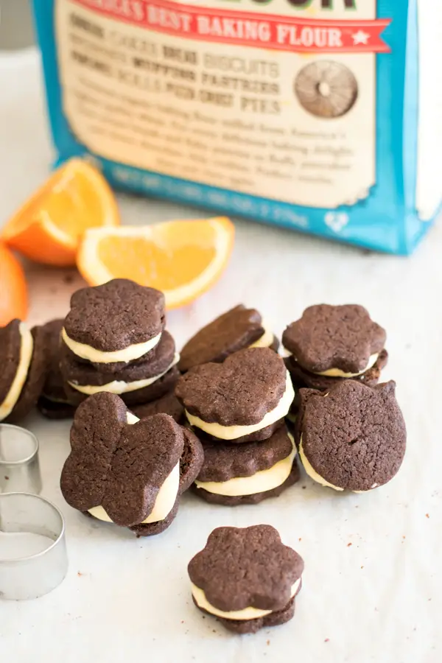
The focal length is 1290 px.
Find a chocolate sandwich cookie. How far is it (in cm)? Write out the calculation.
Position in the image: (128, 465)
Opposite edges: (71, 430), (178, 496)
Span in the image = sqrt((178 - 71)^2 + (496 - 430)^2) = 126 px
Physical span ≈ 4.7 cm
Depth = focal length * physical span / span in the image = 1290 * 4.7 / 126 = 48.1 cm
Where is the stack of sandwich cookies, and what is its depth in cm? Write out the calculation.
Position in the image: (241, 426)
Opposite edges: (236, 353), (247, 502)
Span in the image = sqrt((247 - 236)^2 + (502 - 353)^2) = 149 px
Physical span ≈ 5.6 cm
Depth = focal length * physical span / span in the image = 1290 * 5.6 / 149 = 48.5 cm
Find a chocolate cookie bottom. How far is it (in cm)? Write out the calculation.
Position in the image: (249, 497)
Opposite edges: (202, 499), (298, 479)
Span in the image = sqrt((298 - 202)^2 + (499 - 479)^2) = 98 px
Physical span ≈ 3.8 cm
Depth = focal length * physical span / span in the image = 1290 * 3.8 / 98 = 50.0 cm
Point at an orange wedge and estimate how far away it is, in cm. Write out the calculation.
Position in the image: (160, 255)
Opposite edges: (78, 258), (230, 254)
Span in the image = sqrt((230 - 78)^2 + (258 - 254)^2) = 152 px
Physical span ≈ 7.1 cm
Depth = focal length * physical span / span in the image = 1290 * 7.1 / 152 = 60.3 cm
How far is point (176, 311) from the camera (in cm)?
60.3
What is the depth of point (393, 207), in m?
0.60
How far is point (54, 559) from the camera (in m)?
0.46
